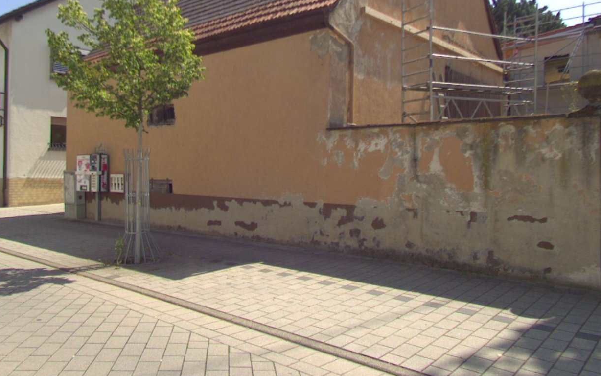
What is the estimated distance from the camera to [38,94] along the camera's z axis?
59.2 feet

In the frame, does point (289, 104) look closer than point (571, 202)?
No

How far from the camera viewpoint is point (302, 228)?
9.07 meters

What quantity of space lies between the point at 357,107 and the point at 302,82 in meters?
1.17

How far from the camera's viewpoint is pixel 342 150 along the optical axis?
8504 mm

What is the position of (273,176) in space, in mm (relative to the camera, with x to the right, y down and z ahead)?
(-533, -219, 9449)

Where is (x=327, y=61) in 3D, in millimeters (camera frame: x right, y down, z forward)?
(470, -2185, 8657)

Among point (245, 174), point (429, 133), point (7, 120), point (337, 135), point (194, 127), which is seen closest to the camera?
point (429, 133)

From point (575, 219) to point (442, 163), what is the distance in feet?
5.84

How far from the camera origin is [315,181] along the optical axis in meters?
8.87

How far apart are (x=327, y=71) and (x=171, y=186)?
481cm

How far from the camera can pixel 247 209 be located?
984cm

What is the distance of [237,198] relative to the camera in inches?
395

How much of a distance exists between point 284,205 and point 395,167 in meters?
2.37

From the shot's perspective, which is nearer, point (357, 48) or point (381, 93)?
point (357, 48)

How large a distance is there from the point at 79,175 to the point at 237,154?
228 inches

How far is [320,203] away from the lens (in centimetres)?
881

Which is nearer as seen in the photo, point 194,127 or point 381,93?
point 381,93

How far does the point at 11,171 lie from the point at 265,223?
12909 mm

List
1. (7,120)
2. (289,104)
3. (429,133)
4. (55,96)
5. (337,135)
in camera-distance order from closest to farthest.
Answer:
(429,133) < (337,135) < (289,104) < (7,120) < (55,96)

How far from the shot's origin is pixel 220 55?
33.6 ft

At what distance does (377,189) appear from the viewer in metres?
8.13

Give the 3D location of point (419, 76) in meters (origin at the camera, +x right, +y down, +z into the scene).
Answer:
(2.68, -2.47, 11.29)
